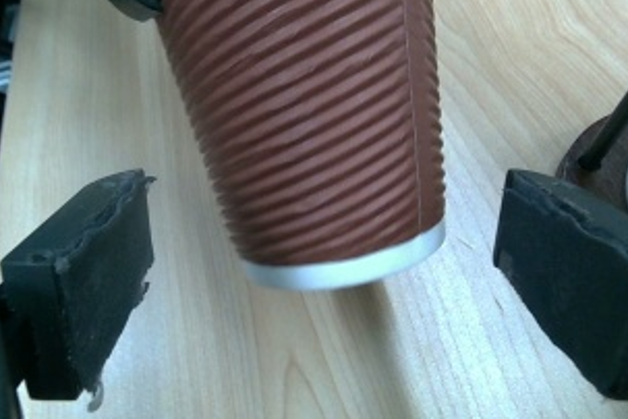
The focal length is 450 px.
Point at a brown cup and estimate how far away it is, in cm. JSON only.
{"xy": [299, 17], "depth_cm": 8.9}
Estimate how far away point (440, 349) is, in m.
0.162
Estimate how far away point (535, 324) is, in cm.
16.2
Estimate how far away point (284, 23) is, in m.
0.090
